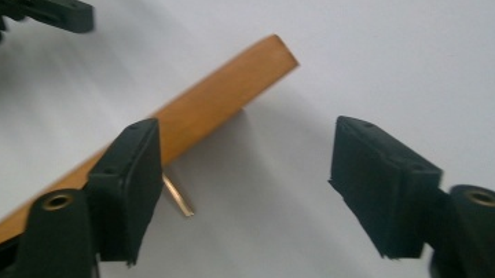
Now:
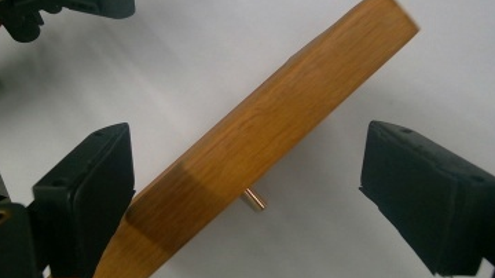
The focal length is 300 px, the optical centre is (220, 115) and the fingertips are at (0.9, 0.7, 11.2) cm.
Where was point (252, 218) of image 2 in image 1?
[180, 225]
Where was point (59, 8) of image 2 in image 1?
[23, 17]
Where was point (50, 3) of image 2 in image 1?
[16, 11]
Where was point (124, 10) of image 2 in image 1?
[85, 26]
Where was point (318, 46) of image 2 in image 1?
[224, 68]
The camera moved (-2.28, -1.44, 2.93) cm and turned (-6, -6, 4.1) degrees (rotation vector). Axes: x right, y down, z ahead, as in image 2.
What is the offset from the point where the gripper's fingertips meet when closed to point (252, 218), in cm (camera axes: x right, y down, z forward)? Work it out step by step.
Same point in image 1: (180, 225)
Lens distortion: small
Without the rotation = (180, 225) rotated by (6, 6, -4.1) degrees = (219, 191)
Disparity in x = 219 - 252 = -33 px
Pixels from centre = 219 - 220 = -1 px
Depth = (focal length * move right - pixels from centre * move ahead) / disparity = (300 * (-2.28) - (-1) * 2.93) / (-33) = (-684 - (-2.93)) / (-33) = -681.07 / (-33) = 20.6 cm
Right of the camera = (x - centre x) * depth / focal length = (252 - 220) * 20.6 / 300 = 2.2 cm
Down from the camera = (y - centre y) * depth / focal length = (218 - 115) * 20.6 / 300 = 7.1 cm
From the fingertips = (right, down, depth) - fingertips = (2.2, 7.1, 20.6) - (0.9, 0.7, 11.2) = (1.3, 6.4, 9.4) cm
Is that point where the fingertips would close? no
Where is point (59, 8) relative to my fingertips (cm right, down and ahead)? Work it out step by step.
Same point in image 1: (23, 17)
Lens distortion: small
Without the rotation = (23, 17) rotated by (6, 6, -4.1) degrees = (52, 1)
Disparity in x = 52 - 59 = -7 px, too small to triangulate
Depth by eye: about 19.4 cm
Right of the camera = (x - centre x) * depth / focal length = (59 - 220) * 19.4 / 300 = -10.4 cm
Down from the camera = (y - centre y) * depth / focal length = (8 - 115) * 19.4 / 300 = -6.9 cm
From the fingertips = (right, down, depth) - fingertips = (-10.4, -6.9, 19.4) - (0.9, 0.7, 11.2) = (-11.3, -7.6, 8.2) cm
Is that point where the fingertips would close? no
